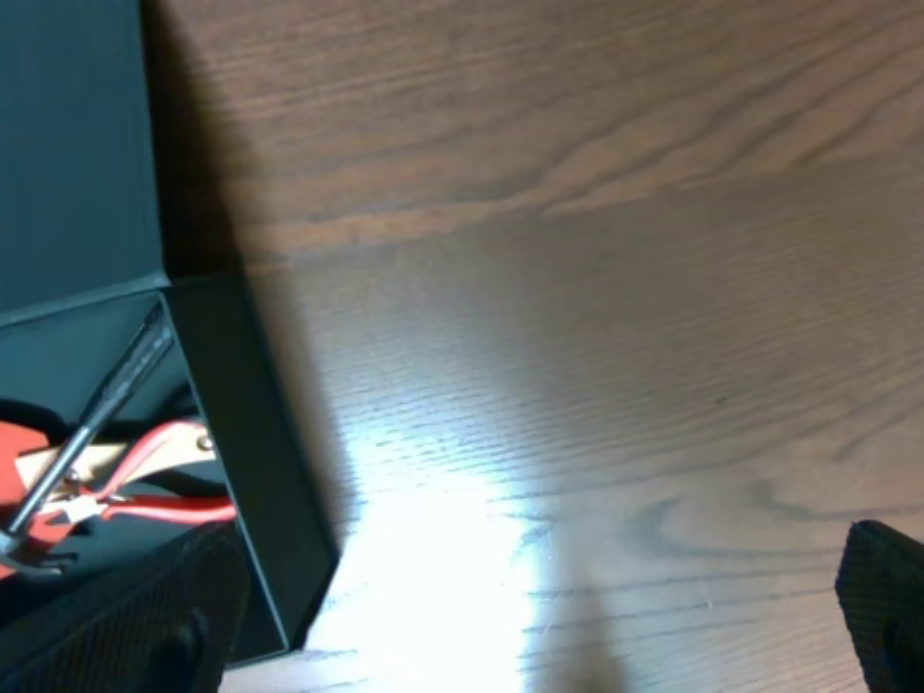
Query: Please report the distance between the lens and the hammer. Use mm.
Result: 330 mm
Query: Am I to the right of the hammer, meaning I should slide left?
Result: Yep
